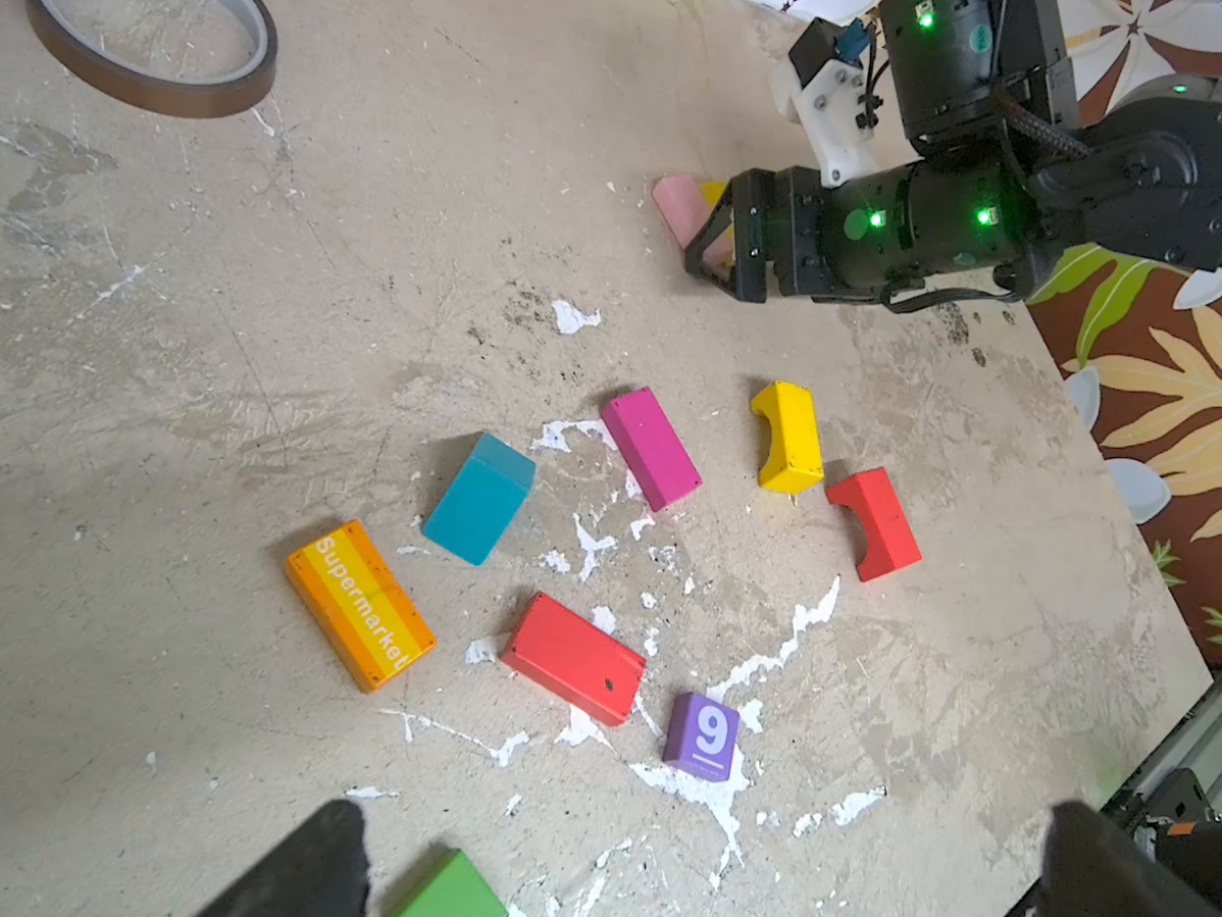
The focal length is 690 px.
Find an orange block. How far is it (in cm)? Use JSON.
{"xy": [365, 613], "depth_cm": 26.2}
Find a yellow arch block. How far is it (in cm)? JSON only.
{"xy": [794, 469], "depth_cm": 40.2}
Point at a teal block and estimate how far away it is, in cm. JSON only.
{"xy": [480, 503], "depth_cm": 30.1}
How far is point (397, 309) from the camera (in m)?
0.335
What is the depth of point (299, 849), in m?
0.082
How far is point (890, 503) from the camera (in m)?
0.433
